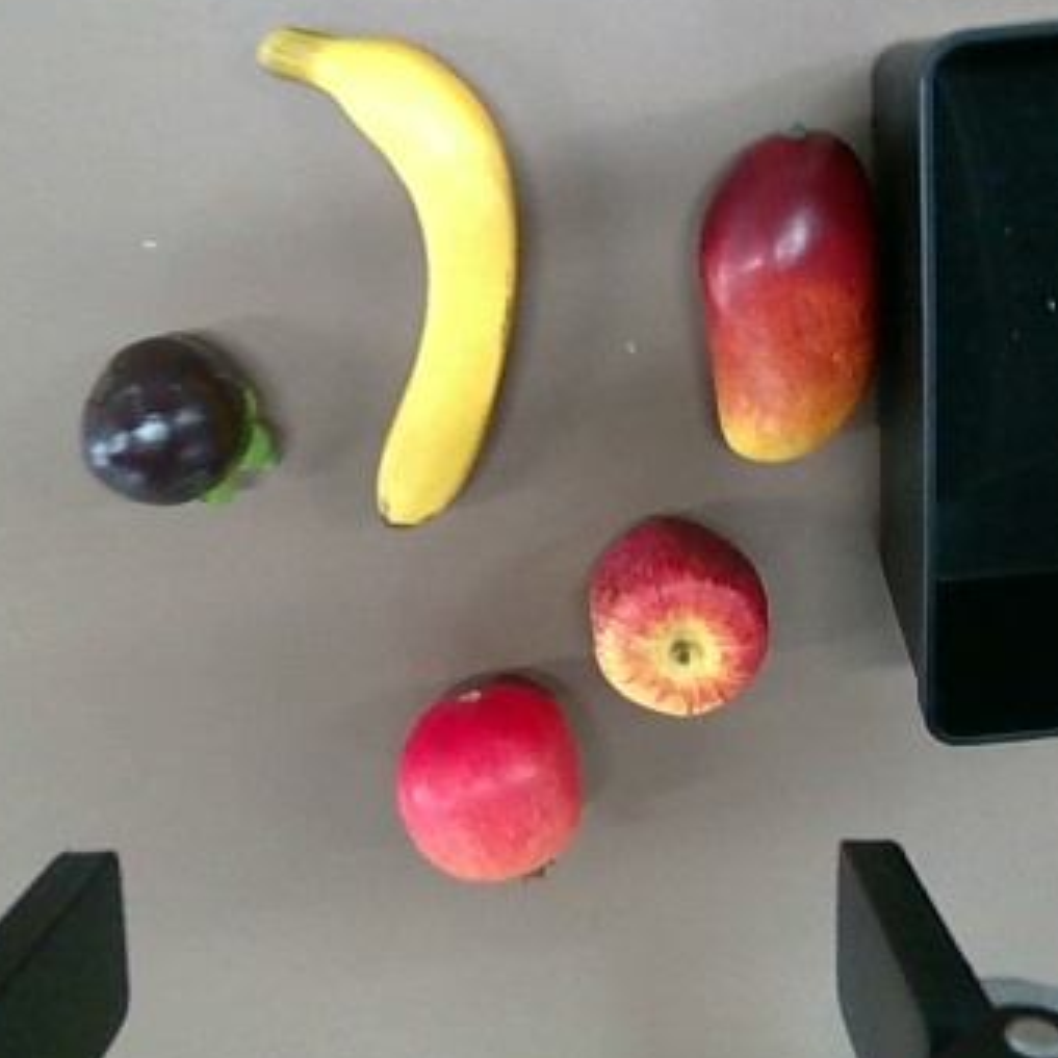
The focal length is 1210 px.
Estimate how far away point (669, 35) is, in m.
0.435
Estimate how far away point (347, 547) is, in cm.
50.5
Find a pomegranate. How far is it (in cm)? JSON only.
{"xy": [488, 778], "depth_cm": 47.3}
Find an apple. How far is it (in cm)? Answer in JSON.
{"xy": [675, 597], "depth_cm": 44.8}
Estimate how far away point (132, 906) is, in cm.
57.0
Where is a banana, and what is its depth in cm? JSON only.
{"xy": [413, 107], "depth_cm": 41.9}
